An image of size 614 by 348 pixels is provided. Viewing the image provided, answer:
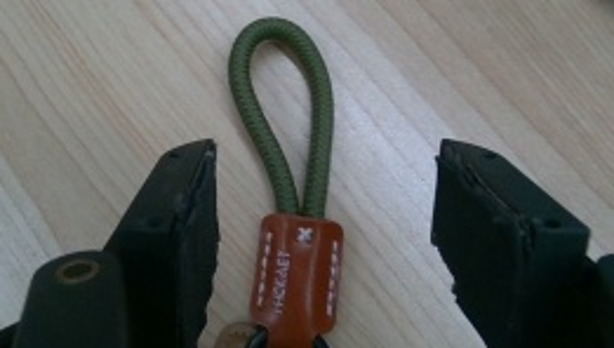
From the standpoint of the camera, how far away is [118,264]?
0.226 ft

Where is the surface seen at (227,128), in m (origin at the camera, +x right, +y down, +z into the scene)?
(-0.027, -0.015, 0.168)

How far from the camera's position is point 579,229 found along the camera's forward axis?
0.072 metres

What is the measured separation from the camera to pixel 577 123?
0.557 ft

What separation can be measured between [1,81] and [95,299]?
0.141 metres

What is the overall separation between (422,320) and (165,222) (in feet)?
0.363

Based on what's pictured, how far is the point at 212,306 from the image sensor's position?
6.32 inches

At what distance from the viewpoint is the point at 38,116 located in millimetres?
168

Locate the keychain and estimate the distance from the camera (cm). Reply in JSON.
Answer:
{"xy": [292, 210], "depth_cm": 15.9}

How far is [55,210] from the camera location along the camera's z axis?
164 mm

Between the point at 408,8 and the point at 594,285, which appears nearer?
the point at 594,285

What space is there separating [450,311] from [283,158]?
0.070 m

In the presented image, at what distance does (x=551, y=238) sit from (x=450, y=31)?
4.64 inches

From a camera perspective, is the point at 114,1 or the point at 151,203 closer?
the point at 151,203

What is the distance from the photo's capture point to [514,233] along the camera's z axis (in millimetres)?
74

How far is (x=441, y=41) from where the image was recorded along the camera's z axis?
173 mm

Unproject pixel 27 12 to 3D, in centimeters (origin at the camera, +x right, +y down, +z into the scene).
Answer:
(-9.9, -5.7, 17.2)

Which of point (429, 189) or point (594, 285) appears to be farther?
point (429, 189)
